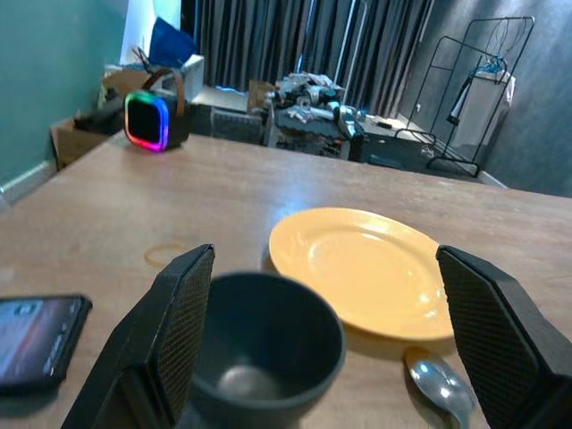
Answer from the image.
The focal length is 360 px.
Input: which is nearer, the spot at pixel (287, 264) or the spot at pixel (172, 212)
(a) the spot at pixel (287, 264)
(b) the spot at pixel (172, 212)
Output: (a)
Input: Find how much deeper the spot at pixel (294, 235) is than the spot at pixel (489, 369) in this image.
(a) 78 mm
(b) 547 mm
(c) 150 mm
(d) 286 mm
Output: (d)
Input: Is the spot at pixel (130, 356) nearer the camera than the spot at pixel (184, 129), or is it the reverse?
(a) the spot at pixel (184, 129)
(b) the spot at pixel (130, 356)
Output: (b)
